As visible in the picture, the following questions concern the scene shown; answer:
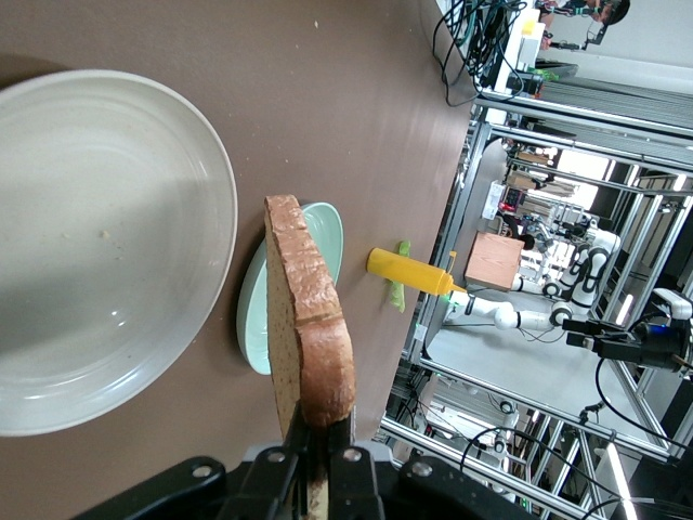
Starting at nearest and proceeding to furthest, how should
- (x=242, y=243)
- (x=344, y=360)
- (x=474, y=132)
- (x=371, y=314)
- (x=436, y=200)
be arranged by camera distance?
1. (x=344, y=360)
2. (x=242, y=243)
3. (x=371, y=314)
4. (x=436, y=200)
5. (x=474, y=132)

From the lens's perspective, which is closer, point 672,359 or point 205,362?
point 205,362

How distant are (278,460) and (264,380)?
42.7 centimetres

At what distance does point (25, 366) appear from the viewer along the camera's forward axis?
221mm

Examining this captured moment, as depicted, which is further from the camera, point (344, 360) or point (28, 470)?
point (28, 470)

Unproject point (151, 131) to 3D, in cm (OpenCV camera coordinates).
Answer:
(-11.8, -7.9, 24.6)

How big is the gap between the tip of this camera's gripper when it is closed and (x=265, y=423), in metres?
0.446

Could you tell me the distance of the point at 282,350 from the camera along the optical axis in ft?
0.561

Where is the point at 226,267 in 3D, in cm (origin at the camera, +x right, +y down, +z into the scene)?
(-9.8, 0.2, 33.2)

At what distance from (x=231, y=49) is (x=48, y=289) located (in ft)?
0.651

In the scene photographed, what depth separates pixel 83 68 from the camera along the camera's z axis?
0.690 ft

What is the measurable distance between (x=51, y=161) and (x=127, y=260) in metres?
0.077

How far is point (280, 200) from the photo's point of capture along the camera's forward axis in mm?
202

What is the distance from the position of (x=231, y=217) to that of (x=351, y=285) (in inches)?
16.79

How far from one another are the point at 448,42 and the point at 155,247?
28.76 inches

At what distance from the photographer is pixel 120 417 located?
311 mm

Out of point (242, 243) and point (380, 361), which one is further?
point (380, 361)

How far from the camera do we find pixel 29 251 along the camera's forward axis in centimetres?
20.8

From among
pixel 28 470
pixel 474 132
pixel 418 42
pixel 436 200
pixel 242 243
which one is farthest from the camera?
pixel 474 132

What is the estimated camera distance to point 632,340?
0.690 meters

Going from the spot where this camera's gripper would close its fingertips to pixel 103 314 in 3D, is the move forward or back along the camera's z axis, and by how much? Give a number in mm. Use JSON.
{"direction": "forward", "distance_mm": 96}

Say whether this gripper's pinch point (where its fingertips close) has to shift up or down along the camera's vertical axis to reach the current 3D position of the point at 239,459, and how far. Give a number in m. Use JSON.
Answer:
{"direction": "down", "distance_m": 0.185}

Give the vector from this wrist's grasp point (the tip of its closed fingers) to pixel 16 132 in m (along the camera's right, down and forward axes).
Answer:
(-0.136, -0.120, 0.018)

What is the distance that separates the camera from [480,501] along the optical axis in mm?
96

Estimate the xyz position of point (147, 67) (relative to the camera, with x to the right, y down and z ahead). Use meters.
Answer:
(-0.118, -0.115, 0.242)

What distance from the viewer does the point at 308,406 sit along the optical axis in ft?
0.433

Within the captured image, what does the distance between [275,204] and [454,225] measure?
1.866 metres
